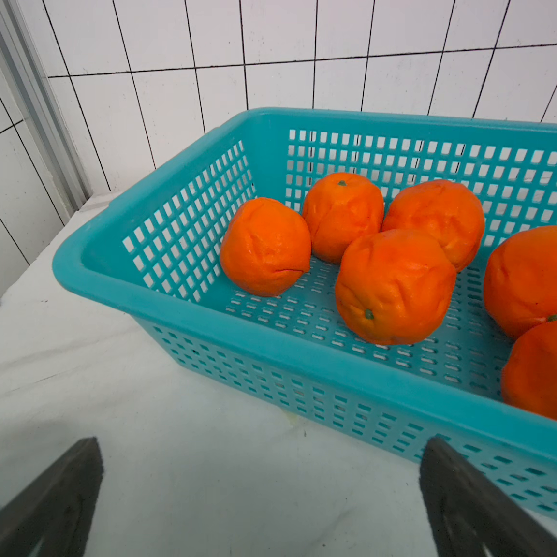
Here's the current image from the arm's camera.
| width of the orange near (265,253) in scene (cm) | 6.5 |
